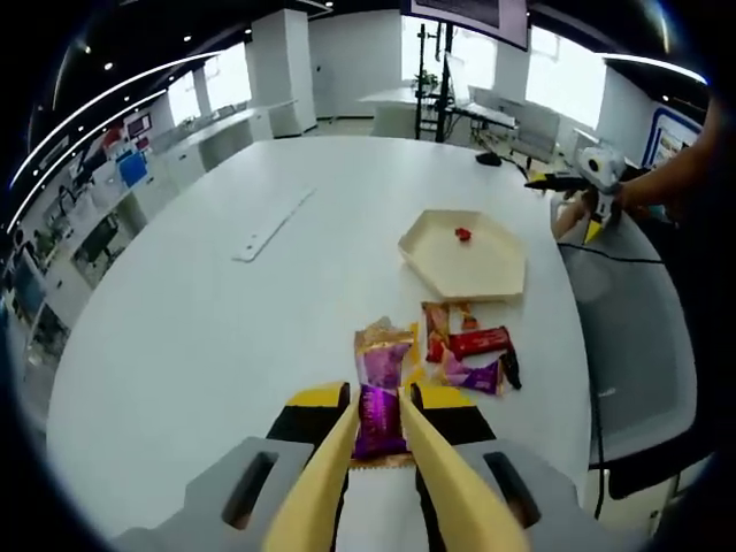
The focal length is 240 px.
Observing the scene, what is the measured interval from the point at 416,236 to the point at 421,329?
16.6cm

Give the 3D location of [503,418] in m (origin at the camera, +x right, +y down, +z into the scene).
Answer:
(0.143, 0.159, 0.218)

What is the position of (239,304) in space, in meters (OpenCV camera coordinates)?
(-0.215, 0.039, 0.332)

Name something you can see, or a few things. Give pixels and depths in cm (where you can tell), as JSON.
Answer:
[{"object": "table", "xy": [184, 345], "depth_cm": 27.8}, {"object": "black cable", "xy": [630, 260]}, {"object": "purple wrapped candy", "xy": [378, 421], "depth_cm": 9.7}, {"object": "white strip", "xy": [270, 227], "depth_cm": 45.8}, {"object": "cream hexagonal tray", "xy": [483, 270], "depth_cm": 36.1}]

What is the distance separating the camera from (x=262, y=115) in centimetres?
226.1

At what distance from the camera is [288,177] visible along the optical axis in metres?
0.62

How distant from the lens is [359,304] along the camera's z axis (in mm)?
331

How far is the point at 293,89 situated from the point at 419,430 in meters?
4.50

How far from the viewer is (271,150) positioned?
0.84m

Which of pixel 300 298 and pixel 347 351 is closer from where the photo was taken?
pixel 347 351

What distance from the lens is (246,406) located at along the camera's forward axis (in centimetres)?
23.1

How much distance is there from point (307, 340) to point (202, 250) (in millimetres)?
347

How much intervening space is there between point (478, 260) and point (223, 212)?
0.60 metres

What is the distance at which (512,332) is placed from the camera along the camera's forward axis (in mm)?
292

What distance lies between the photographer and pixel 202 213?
21.04 inches

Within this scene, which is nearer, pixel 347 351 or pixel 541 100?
pixel 347 351

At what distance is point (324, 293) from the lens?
1.130 feet

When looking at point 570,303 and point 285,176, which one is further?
point 285,176
